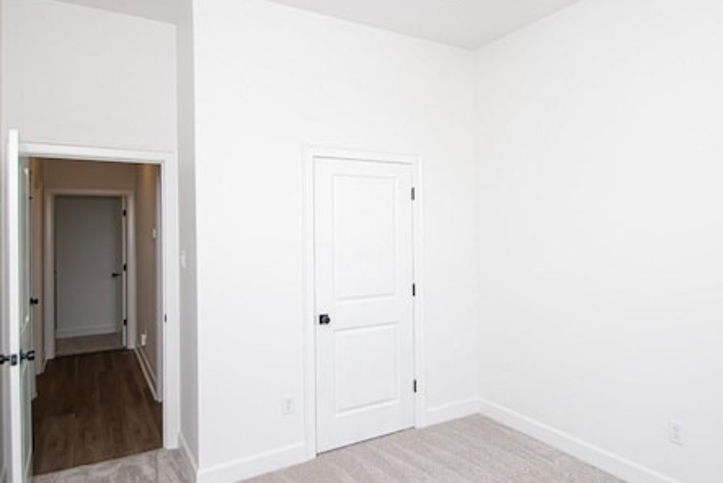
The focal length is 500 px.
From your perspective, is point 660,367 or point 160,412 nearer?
point 660,367

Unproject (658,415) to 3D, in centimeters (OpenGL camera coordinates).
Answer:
(167, -98, -274)

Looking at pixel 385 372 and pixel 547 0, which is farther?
pixel 385 372

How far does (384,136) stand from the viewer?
3.63 metres

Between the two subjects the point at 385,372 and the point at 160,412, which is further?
the point at 160,412

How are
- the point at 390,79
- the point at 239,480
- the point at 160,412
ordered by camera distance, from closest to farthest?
the point at 239,480 → the point at 390,79 → the point at 160,412

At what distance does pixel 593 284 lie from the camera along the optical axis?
309 centimetres

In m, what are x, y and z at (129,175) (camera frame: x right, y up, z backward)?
(-2.81, 0.82, -6.19)

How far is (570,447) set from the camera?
325 cm

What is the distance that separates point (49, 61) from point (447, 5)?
2530mm

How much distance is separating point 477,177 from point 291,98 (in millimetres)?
1664

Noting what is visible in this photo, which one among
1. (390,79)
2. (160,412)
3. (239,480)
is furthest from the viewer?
(160,412)

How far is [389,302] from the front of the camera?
3.70 m

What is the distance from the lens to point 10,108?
3.10m

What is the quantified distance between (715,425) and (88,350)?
684cm

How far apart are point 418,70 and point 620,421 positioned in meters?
2.77

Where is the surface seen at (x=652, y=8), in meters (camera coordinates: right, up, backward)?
(1.65, 1.32, -2.69)

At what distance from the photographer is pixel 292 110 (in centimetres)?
327

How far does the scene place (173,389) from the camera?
356cm

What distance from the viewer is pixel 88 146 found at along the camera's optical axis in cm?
326

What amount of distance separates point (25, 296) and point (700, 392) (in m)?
3.75

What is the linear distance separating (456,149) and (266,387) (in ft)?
7.50

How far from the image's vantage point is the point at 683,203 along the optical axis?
259 centimetres
